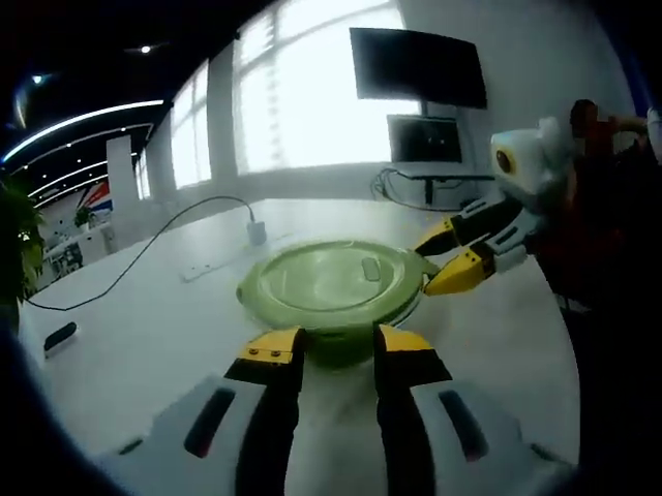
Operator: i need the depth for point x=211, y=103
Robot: approximately 6.4 feet
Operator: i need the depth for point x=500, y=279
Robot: approximately 0.9 feet
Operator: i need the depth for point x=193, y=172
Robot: approximately 8.5 feet
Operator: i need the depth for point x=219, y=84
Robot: approximately 5.9 feet
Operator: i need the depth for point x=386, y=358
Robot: approximately 0.3 feet
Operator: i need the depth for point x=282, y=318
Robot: approximately 0.4 feet
